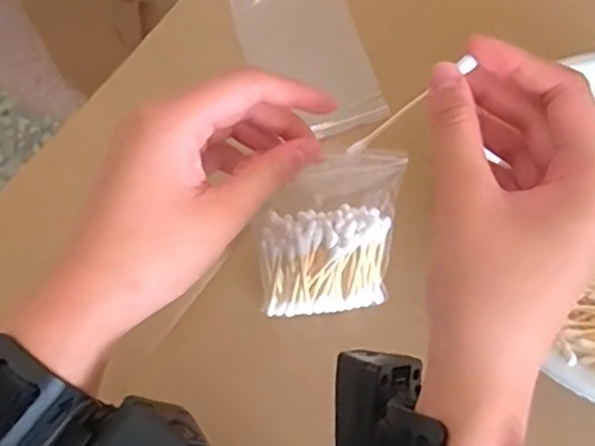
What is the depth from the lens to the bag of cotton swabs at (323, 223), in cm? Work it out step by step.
Opposite edges: (335, 152), (335, 313)
Physical size parallel to the image plane ≈ 8.2 cm
Apparent size = 313 − 152 = 161 px
Focal length ≈ 640 px
Distance = focal length × physical size / apparent size = 640 × 8.2 / 161 = 32.6 cm
